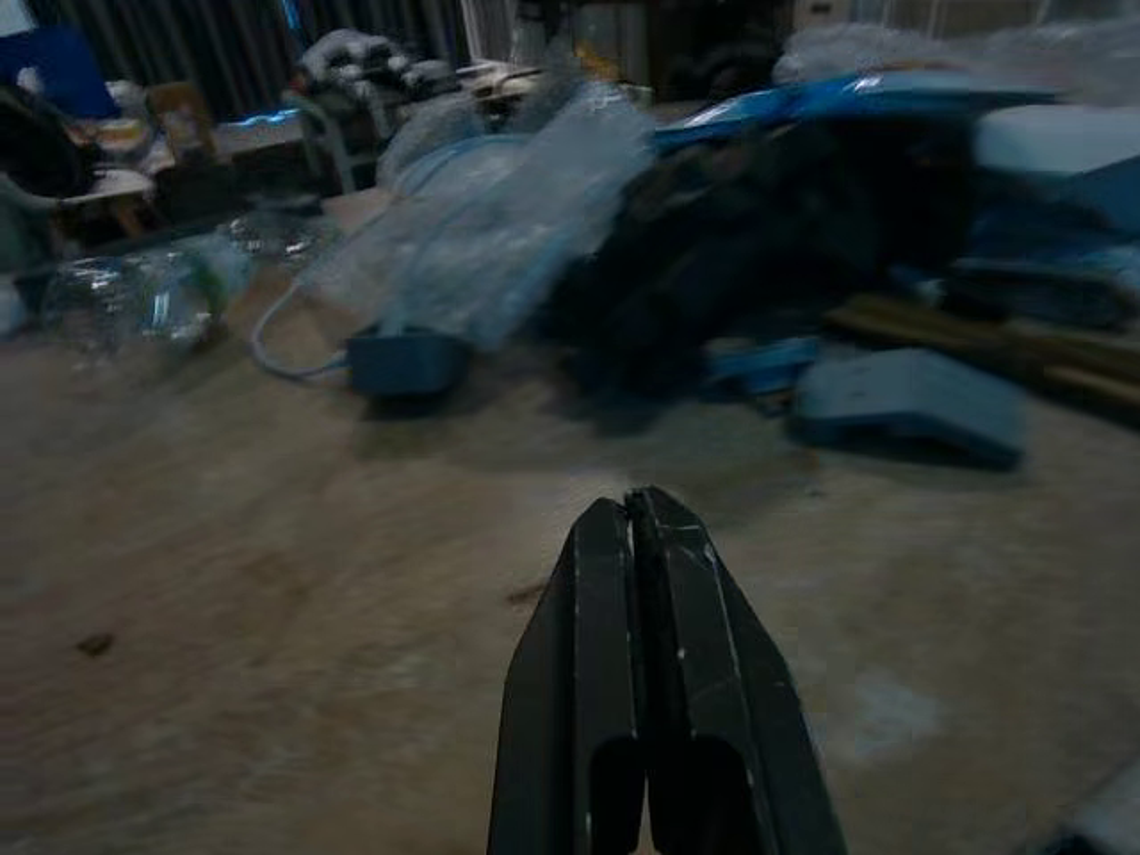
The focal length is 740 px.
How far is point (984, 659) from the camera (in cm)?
19.1
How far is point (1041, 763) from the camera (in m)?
0.168
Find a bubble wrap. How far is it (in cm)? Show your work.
Location: (460, 266)
Edge pixels: (383, 320), (651, 127)
Size in the image = sqrt((651 - 383)**2 + (320 - 127)**2) = 330 px
Physical size ~ 15.0 cm
Distance from the camera = focal length * physical size / size in the image = 740 * 15.0 / 330 = 33.6 cm
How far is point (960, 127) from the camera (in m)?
0.373
